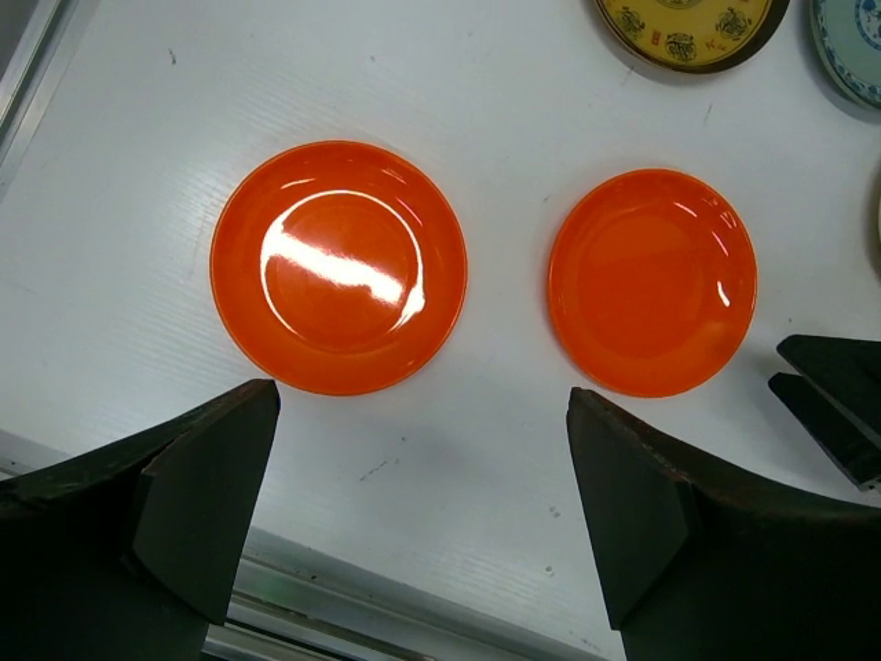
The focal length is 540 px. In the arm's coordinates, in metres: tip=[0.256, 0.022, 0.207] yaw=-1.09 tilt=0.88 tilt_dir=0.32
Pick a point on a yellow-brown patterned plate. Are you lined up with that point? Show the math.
Yellow-brown patterned plate: at (683, 35)
Spot straight below the gripper: (374, 356)
Gap right in the picture: about 0.206 m
Gap up in the picture: about 0.217 m
Picture right, in the arm's axes = (cos(yaw), sin(yaw)) = (cos(-1.09), sin(-1.09)) = (0.462, -0.887)
Picture up, in the arm's axes = (-sin(yaw), cos(yaw)) = (0.887, 0.462)
Move = gap right * picture right + gap up * picture up = 0.206 * (0.462, -0.887) + 0.217 * (0.887, 0.462) = (0.288, -0.082) m
Goal = tip + move = (0.256, 0.022) + (0.288, -0.082) = (0.544, -0.060) m
Distance to move = sqrt(0.288^2 + (-0.082)^2) = 0.299 m
Lined up (within 0.02 m)? 0.299 >= 0.02, so no
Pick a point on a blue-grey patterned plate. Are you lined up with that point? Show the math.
Blue-grey patterned plate: at (845, 24)
Spot straight below the gripper: (374, 356)
Gap right in the picture: about 0.332 m
Gap up in the picture: about 0.236 m
Picture right, in the arm's axes = (cos(yaw), sin(yaw)) = (cos(-1.09), sin(-1.09)) = (0.462, -0.887)
Picture up, in the arm's axes = (-sin(yaw), cos(yaw)) = (0.887, 0.462)
Move = gap right * picture right + gap up * picture up = 0.332 * (0.462, -0.887) + 0.236 * (0.887, 0.462) = (0.363, -0.185) m
Goal = tip + move = (0.256, 0.022) + (0.363, -0.185) = (0.619, -0.163) m
Distance to move = sqrt(0.363^2 + (-0.185)^2) = 0.407 m
Lined up (within 0.02 m)? 0.407 >= 0.02, so no
